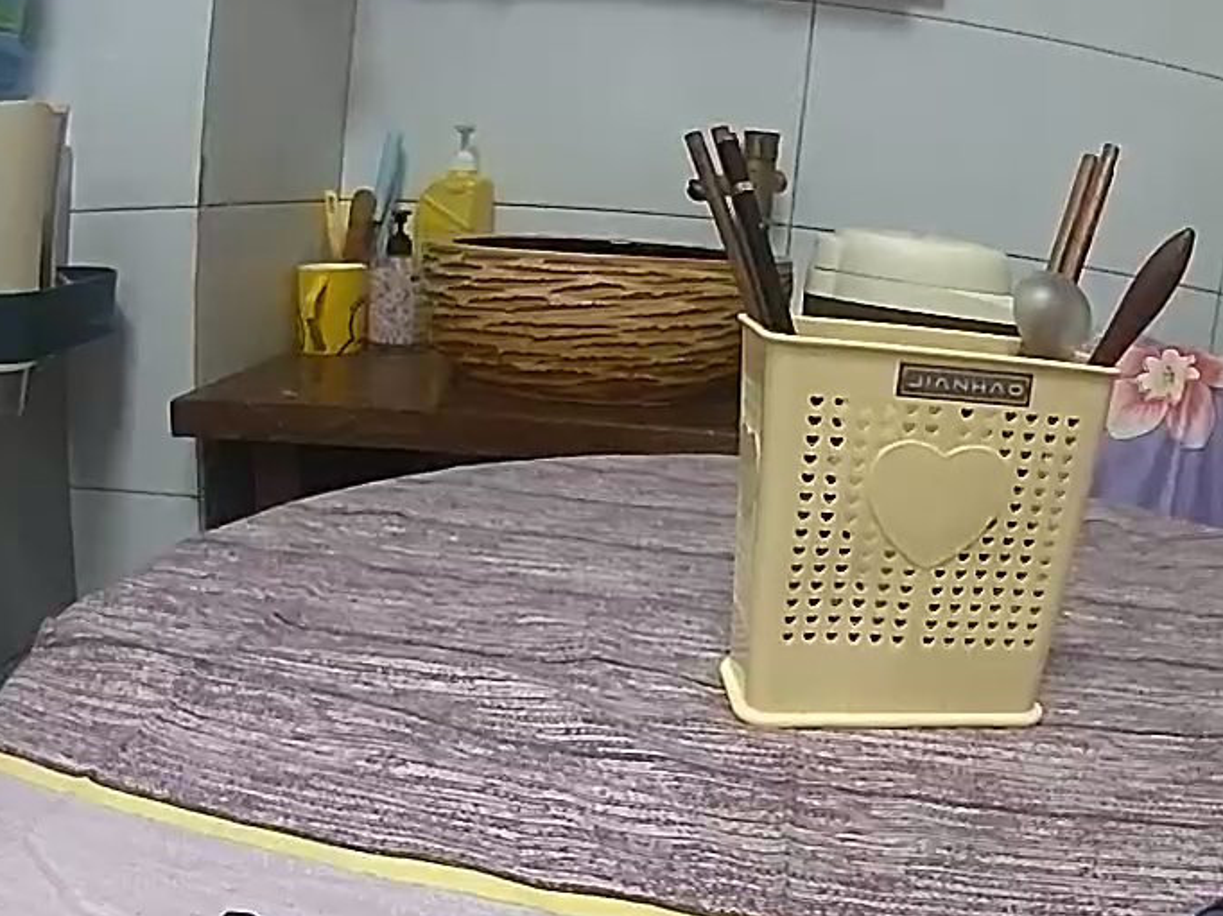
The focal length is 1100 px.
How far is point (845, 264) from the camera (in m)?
0.92
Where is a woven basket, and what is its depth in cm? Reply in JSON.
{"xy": [585, 309], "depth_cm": 95.8}
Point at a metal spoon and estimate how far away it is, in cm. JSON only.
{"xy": [1051, 309], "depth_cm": 43.4}
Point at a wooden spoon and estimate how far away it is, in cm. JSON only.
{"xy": [1150, 291], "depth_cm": 39.0}
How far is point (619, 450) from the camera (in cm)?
96.1
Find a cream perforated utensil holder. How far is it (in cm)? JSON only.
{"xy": [908, 533], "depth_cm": 41.6}
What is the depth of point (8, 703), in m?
0.38
